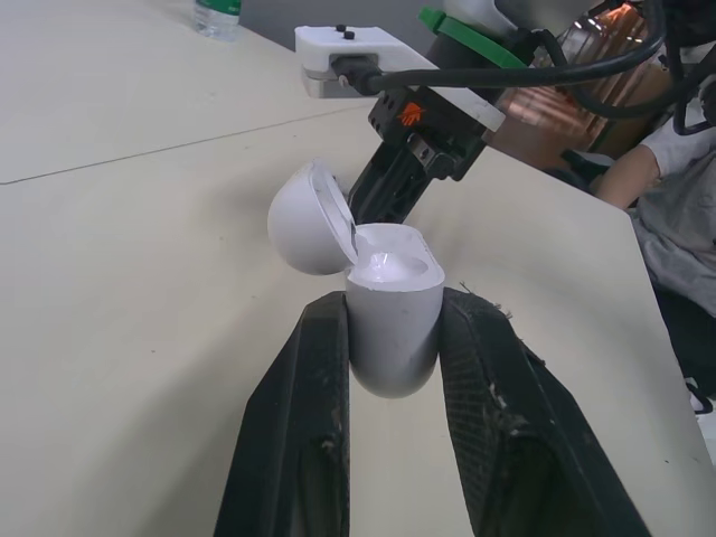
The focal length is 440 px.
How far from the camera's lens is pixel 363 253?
8.9cm

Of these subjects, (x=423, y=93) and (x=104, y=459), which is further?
(x=423, y=93)

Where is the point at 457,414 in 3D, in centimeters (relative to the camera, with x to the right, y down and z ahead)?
(1.7, 2.5, 7.6)

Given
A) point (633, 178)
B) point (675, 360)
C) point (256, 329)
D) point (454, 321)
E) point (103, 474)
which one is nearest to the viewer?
point (454, 321)

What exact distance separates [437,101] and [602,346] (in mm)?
208

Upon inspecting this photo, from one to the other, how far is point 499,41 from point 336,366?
0.196 meters

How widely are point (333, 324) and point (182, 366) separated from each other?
12.3 centimetres

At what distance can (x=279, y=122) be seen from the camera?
1.401 ft

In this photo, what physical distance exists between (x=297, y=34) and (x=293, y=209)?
146 mm

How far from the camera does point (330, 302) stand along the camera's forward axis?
0.088m

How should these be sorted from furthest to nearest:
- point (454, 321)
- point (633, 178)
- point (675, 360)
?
point (633, 178) > point (675, 360) > point (454, 321)

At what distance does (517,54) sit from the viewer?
0.678 feet

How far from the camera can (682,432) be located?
258mm

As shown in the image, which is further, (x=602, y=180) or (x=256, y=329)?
(x=602, y=180)

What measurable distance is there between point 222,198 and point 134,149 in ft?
0.246

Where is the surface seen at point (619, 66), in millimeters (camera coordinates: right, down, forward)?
(84, -65, 141)

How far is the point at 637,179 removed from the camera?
940mm

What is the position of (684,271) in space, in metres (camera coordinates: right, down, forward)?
(0.692, 0.003, 0.930)

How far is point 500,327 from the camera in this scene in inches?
2.96

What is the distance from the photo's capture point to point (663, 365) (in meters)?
0.313

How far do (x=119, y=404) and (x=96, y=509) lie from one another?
3.7 cm

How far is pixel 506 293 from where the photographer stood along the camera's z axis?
313 mm

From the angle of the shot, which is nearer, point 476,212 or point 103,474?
point 103,474
